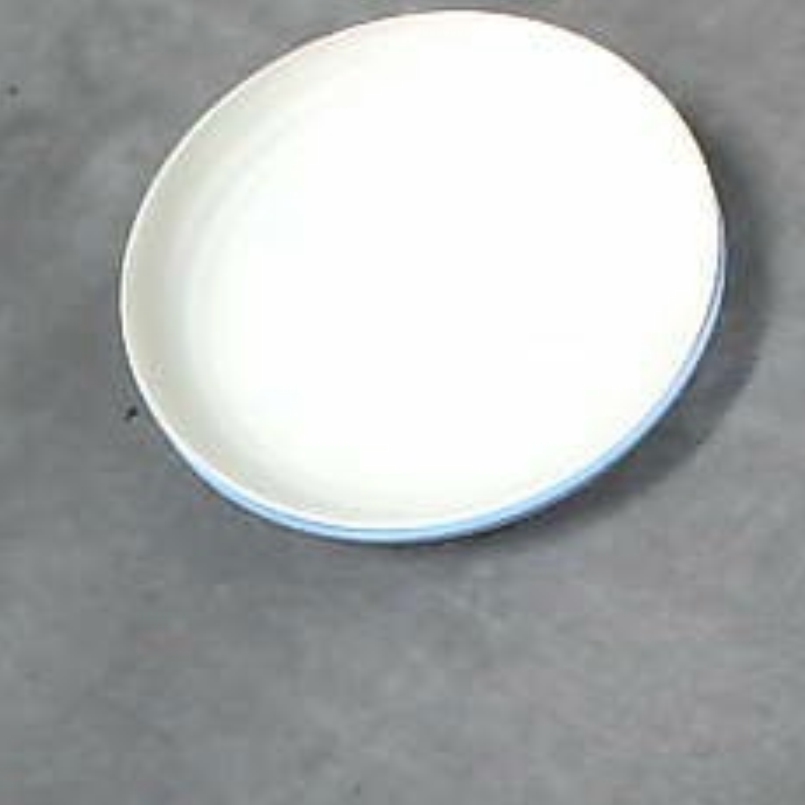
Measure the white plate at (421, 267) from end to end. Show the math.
Actual size ≈ 20.2 cm
Opposite edges: (133, 373), (708, 182)
Apparent size = √((708 − 133)² + (373 − 182)²) = 606 px
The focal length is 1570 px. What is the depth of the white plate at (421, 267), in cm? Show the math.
Distance from the camera = focal length × actual size ÷ apparent size = 1570 × 20.2 ÷ 606 = 52.3 cm
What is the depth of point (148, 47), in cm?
64.5
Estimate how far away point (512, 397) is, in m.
0.511
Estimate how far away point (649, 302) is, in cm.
51.4
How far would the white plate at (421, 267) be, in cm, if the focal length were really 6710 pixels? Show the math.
Distance from the camera = focal length × actual size ÷ apparent size = 6710 × 20.2 ÷ 606 = 223.7 cm
